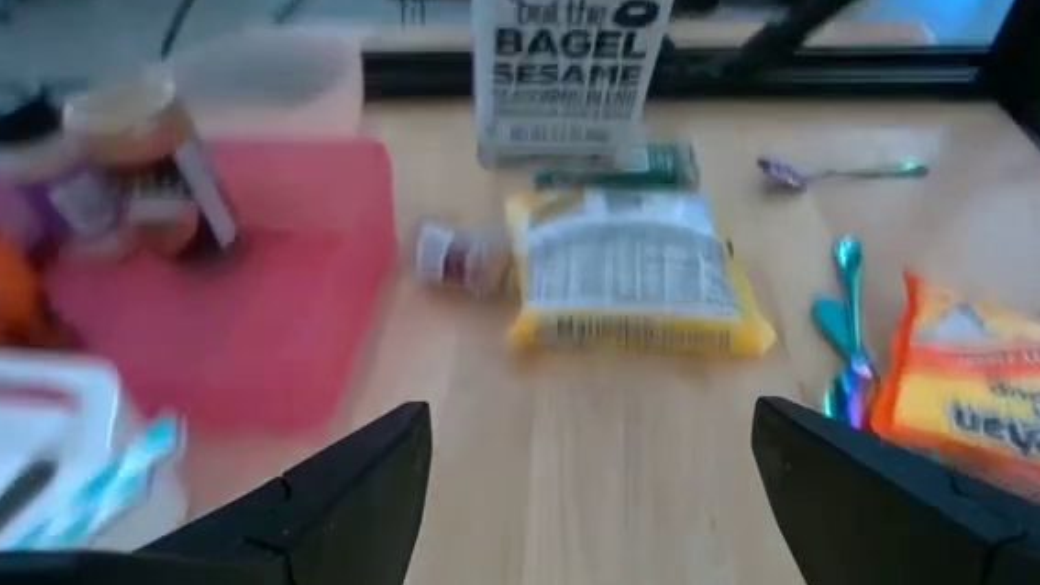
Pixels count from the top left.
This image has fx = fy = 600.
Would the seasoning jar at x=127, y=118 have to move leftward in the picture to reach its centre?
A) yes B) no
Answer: B
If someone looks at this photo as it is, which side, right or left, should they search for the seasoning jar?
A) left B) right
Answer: A
